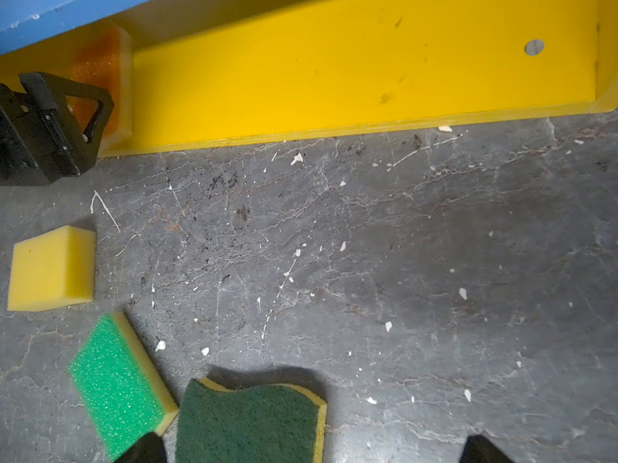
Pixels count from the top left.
Q1. Applying a synthetic depth-of-field filter focused right near the lens, which would lose more detail, the yellow sponge @ (51,270) or the dark-green scourer @ (248,450)?
A: the yellow sponge
B: the dark-green scourer
A1. A

Q2. If this image is rotated 90 degrees counterclockwise, would the dark-green scourer @ (248,450) end up above or below the gripper?
A: above
B: below
A2. B

Q3. Facing the camera, which way do I nudge the bright green sponge @ (118,379) so it gets nearer the dark-green scourer @ (248,450), my right or left?
A: left
B: right
A3. A

Q4. Suppose someone pokes the bright green sponge @ (118,379) so it slides right in the picture; does it go away from the centre or toward the centre of the frame?
A: toward the centre
B: away from the centre
A4. A

Q5. If the orange sponge @ (99,66) were slid straight up to the top edge of the photo, would it still be in the left half?
A: yes
B: no
A5. A

Q6. Were the photo reflected across its horizontal midline, where would the blue board @ (49,6) end up, right or left?
A: left
B: right
A6. A

